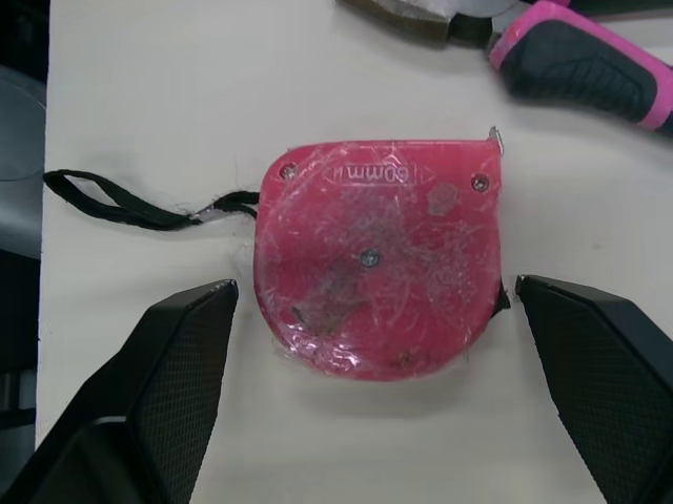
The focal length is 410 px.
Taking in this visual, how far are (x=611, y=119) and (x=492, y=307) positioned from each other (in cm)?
6.8

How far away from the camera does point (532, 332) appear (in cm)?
9.8

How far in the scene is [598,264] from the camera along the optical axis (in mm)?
103

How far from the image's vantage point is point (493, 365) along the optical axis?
100 millimetres

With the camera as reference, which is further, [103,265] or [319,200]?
[103,265]

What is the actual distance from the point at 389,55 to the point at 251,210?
2.36 inches

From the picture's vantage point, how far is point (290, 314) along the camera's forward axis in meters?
0.09

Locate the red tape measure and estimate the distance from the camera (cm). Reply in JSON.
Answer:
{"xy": [380, 257], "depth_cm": 9.2}

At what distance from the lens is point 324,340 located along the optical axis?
89 millimetres

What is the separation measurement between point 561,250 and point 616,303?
0.04m

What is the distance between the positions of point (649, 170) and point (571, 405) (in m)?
0.07

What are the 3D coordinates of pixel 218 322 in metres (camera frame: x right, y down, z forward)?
(-0.026, 0.015, 0.088)

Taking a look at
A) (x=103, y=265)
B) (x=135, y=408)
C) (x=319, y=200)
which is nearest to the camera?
(x=135, y=408)

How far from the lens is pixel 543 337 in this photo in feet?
0.30

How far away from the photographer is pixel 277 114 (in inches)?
4.63

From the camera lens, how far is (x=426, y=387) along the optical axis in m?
0.10

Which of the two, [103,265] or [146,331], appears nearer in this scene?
[146,331]

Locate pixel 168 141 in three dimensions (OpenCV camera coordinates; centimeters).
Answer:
(-4.8, -3.2, 11.7)
